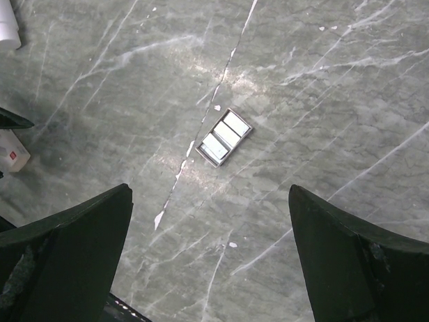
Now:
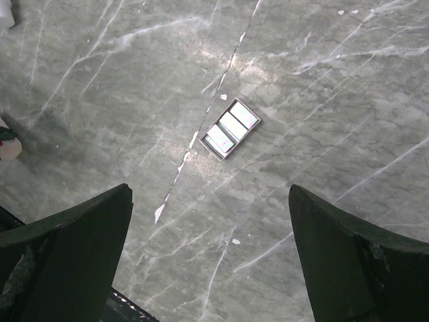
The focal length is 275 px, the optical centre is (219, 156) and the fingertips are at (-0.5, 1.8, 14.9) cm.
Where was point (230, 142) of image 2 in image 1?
[225, 149]
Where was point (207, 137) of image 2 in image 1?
[202, 145]
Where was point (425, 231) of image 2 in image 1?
[410, 227]
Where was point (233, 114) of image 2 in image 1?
[227, 123]
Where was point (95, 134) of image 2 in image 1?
[96, 146]
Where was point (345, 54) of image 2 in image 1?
[327, 65]
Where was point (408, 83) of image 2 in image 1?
[386, 91]
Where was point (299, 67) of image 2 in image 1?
[286, 78]
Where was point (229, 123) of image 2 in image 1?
[223, 131]
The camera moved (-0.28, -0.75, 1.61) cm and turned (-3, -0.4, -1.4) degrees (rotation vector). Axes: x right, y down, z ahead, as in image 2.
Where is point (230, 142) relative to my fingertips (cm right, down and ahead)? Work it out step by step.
Match in image 1: (225, 149)
Lens distortion: small
Corrected for the turn = (225, 149) rotated by (3, 0.4, 1.4) degrees = (227, 135)
Shift in y = 135 - 142 = -7 px, too small to triangulate
Depth by eye: about 25.3 cm
Right of the camera = (x - centre x) * depth / focal length = (230 - 219) * 25.3 / 275 = 1.0 cm
Down from the camera = (y - centre y) * depth / focal length = (142 - 156) * 25.3 / 275 = -1.3 cm
Offset = (right, down, depth) - fingertips = (1.0, -1.3, 25.3) - (-0.5, 1.8, 14.9) = (1.5, -3.1, 10.4) cm
Between the fingers? no
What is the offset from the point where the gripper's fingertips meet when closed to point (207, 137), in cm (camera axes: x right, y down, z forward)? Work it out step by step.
Match in image 1: (202, 145)
Lens distortion: small
Corrected for the turn = (202, 145) rotated by (3, 0.4, 1.4) degrees = (204, 130)
Shift in y = 130 - 137 = -7 px, too small to triangulate
Depth by eye: about 26.3 cm
Right of the camera = (x - centre x) * depth / focal length = (207 - 219) * 26.3 / 275 = -1.1 cm
Down from the camera = (y - centre y) * depth / focal length = (137 - 156) * 26.3 / 275 = -1.8 cm
Offset = (right, down, depth) - fingertips = (-1.1, -1.8, 26.3) - (-0.5, 1.8, 14.9) = (-0.6, -3.6, 11.4) cm
Between the fingers? no
